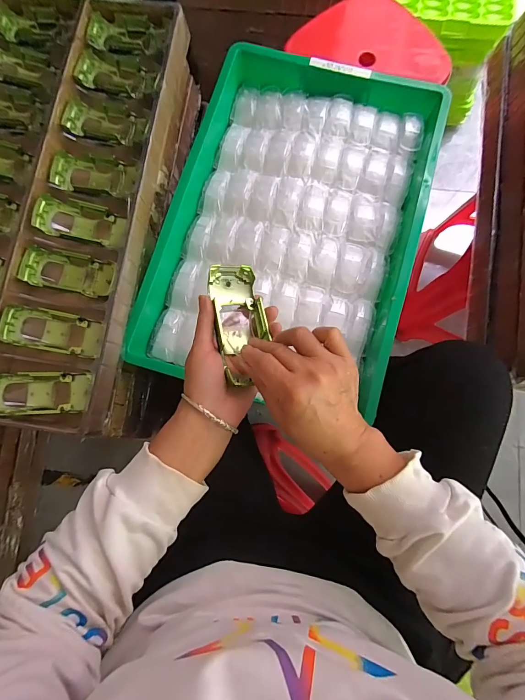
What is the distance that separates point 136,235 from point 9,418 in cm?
28.6

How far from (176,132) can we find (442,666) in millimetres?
777

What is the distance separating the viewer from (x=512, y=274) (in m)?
0.51

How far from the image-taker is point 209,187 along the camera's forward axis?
0.57 metres

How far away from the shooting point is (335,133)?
0.56 m

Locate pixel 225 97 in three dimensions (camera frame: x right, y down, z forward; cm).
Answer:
(-6.1, -41.4, 55.5)

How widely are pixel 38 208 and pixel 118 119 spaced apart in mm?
191

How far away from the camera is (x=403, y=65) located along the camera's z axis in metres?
0.66

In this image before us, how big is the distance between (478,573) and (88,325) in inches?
19.63

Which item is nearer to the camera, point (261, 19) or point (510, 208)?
point (510, 208)

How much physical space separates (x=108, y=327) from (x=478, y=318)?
0.57m

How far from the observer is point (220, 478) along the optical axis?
464mm

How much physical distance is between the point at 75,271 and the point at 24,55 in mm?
365

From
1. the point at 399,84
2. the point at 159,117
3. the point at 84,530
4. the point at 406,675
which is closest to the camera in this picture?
the point at 406,675

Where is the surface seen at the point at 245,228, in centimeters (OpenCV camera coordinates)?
(-2.7, -19.3, 53.9)

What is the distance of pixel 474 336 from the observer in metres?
0.56

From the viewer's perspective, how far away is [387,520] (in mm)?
284

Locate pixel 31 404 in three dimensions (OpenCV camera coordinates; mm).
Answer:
(-305, 72, 447)

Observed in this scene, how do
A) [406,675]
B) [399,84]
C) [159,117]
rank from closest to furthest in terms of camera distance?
1. [406,675]
2. [159,117]
3. [399,84]

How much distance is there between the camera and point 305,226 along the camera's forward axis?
0.54 metres

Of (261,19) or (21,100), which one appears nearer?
(21,100)

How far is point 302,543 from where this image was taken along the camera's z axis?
43.0cm

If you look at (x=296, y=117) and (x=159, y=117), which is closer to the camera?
(x=159, y=117)
